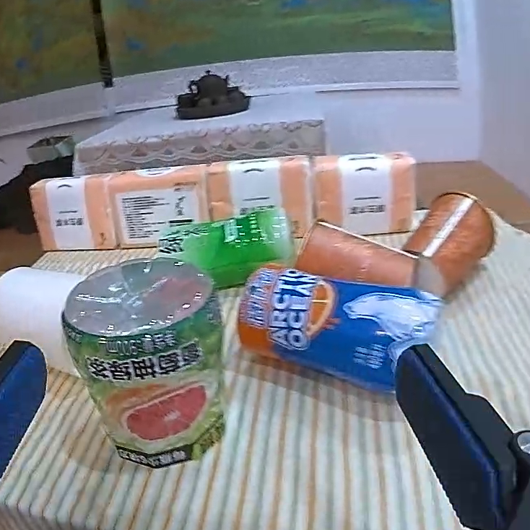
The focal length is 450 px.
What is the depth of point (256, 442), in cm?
23.7
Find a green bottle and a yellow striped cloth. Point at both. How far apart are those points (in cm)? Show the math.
Green bottle: pixel (232, 247), depth ≈ 38.1 cm
Yellow striped cloth: pixel (326, 471), depth ≈ 20.9 cm
Difference in the image plane ≈ 12.2 cm
Depth difference = 38.1 - 20.9 = 17.2 cm
Total distance = √(difference in the image plane² + depth difference²) = √(12.2² + 17.2²) = 21.1 cm
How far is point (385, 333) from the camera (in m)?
0.230
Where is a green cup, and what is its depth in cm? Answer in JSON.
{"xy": [149, 370], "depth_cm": 19.8}
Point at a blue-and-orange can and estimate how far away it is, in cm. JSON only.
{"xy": [336, 326], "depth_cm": 24.9}
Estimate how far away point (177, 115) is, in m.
1.463
